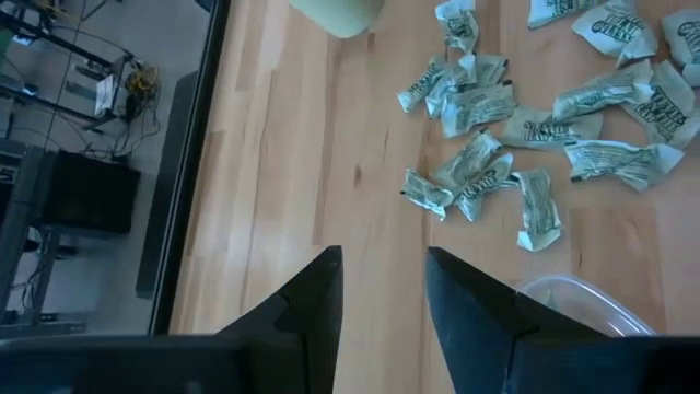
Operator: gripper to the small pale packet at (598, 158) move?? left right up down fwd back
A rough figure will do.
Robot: Right by 14 cm, up by 1 cm, forward by 12 cm.
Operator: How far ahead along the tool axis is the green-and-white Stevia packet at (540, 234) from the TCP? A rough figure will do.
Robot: 11 cm.
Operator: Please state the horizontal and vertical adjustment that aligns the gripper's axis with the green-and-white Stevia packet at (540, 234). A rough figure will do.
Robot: Right by 11 cm, down by 4 cm.
